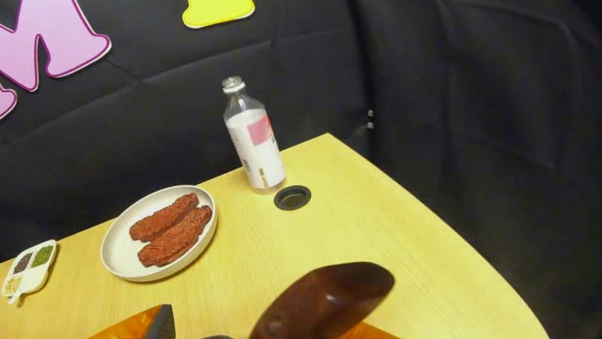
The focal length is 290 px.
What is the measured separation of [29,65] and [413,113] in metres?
0.934

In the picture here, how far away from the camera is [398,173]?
87.4 cm

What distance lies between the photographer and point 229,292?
0.905 feet

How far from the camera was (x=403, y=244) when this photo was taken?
0.293 metres

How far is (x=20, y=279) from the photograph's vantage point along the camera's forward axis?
0.933 ft

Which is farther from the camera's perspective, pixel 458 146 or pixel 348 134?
pixel 348 134

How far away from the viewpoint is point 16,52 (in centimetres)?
28.7

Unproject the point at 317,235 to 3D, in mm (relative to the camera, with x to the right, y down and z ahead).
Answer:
(23, 91, 335)

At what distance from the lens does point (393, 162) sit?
2.849 ft

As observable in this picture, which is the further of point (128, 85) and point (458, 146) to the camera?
point (458, 146)

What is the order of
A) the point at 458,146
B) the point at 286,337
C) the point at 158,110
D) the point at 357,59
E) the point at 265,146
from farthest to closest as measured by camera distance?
1. the point at 357,59
2. the point at 458,146
3. the point at 158,110
4. the point at 265,146
5. the point at 286,337

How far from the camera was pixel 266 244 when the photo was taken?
0.335 metres

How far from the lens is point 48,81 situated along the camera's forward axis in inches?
14.21

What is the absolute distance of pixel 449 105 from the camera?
61.6 cm

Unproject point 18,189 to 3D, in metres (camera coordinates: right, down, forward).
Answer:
(-0.637, 0.040, 0.389)

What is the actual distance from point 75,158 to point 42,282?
0.314m

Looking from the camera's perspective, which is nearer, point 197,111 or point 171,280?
point 171,280

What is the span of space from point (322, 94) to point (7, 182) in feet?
2.757

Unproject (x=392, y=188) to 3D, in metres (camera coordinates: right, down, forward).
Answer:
(0.132, 0.028, 0.381)

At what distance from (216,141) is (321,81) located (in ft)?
1.075

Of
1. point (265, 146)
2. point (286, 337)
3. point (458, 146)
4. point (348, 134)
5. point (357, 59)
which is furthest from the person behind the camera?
point (348, 134)

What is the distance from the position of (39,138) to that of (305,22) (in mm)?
697

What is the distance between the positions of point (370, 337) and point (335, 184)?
325mm
